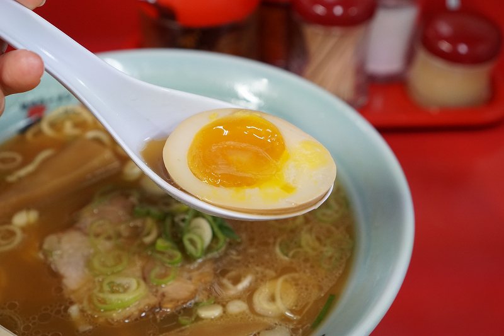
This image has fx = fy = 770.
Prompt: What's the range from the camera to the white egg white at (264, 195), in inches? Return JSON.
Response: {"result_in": 9.2}

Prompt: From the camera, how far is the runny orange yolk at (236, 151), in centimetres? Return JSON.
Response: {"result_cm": 24.0}

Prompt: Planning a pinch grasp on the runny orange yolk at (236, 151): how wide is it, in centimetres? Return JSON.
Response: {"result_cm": 3.1}

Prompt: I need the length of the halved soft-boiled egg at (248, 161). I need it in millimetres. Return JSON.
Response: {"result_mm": 54}

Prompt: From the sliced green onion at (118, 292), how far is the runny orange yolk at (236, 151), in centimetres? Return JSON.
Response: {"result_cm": 6.2}

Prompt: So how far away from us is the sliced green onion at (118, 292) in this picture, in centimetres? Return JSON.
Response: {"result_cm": 25.4}

